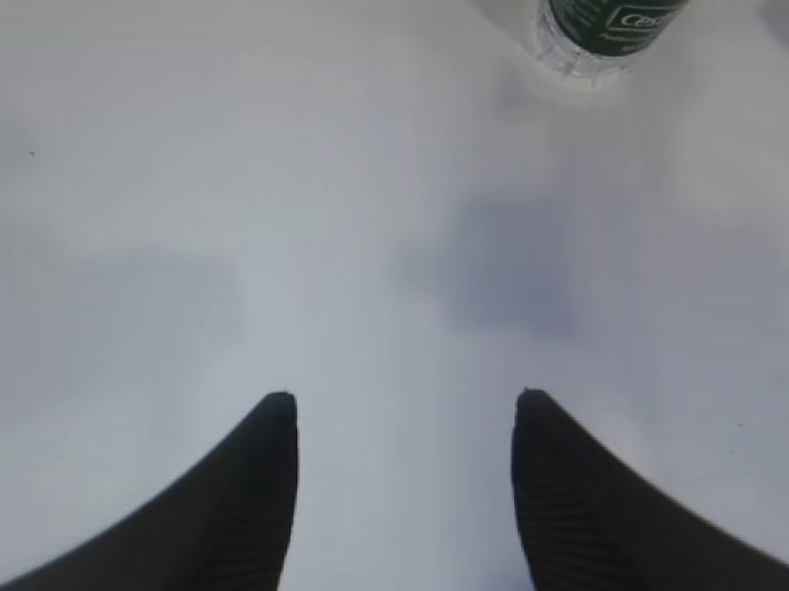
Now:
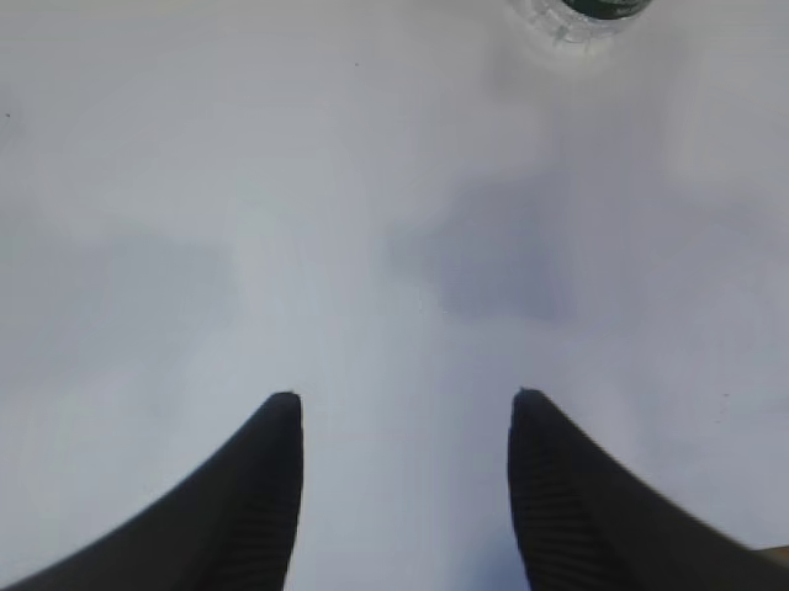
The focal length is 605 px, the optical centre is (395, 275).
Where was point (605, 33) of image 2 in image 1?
[612, 69]
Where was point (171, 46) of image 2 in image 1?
[191, 82]
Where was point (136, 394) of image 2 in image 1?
[151, 422]
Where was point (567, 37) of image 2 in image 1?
[575, 72]
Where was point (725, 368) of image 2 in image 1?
[736, 399]
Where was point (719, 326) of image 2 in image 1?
[729, 357]
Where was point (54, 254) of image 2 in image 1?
[74, 283]
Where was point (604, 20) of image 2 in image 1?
[611, 56]
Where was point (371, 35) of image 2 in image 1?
[383, 71]
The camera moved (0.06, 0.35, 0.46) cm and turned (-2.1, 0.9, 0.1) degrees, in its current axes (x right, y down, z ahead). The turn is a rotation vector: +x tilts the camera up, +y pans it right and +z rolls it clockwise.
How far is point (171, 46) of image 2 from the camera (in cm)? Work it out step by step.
In image 1: (191, 82)
Lens distortion: small
Corrected for the turn = (191, 82) rotated by (2.1, -0.9, -0.1) degrees = (177, 57)
Parallax in y = 57 - 46 = 11 px
Pixels from centre = 57 - 275 = -218 px
Depth = (focal length * move down - pixels from centre * move ahead) / parallax = (605 * 0.35 - (-218) * 0.46) / 11 = (211.75 - (-100.28)) / 11 = 312.03 / 11 = 28.4 cm
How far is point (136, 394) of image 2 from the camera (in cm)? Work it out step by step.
In image 1: (151, 422)
Lens distortion: small
Corrected for the turn = (151, 422) rotated by (2.1, -0.9, -0.1) degrees = (142, 400)
Parallax in x = 142 - 136 = 6 px, too small to triangulate
Estimated depth ≈ 27.0 cm
